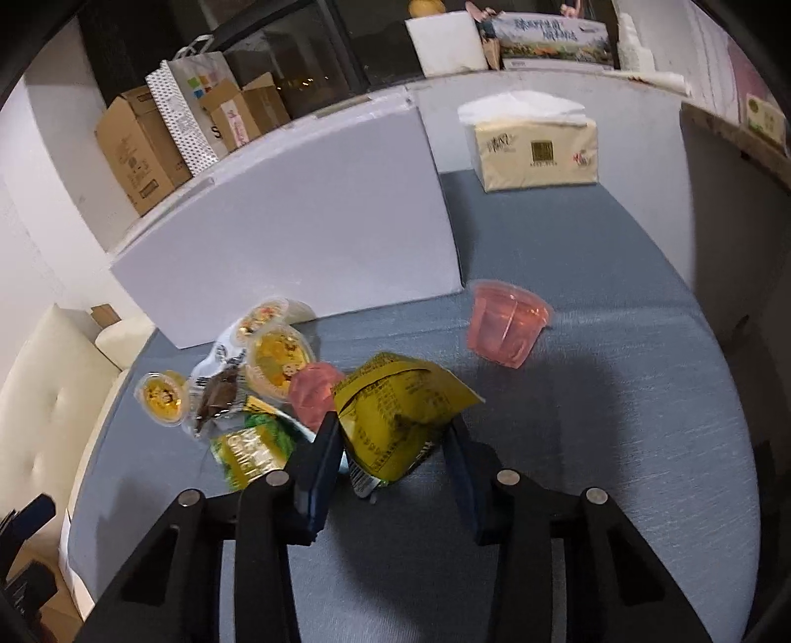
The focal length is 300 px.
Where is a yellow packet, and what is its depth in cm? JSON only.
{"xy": [396, 402], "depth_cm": 10.7}
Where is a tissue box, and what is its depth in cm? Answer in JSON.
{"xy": [525, 139], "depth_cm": 22.1}
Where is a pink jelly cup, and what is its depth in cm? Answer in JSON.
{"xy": [509, 315], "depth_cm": 13.1}
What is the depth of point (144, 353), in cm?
29.1
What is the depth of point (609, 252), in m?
0.17
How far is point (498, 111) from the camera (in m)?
0.21
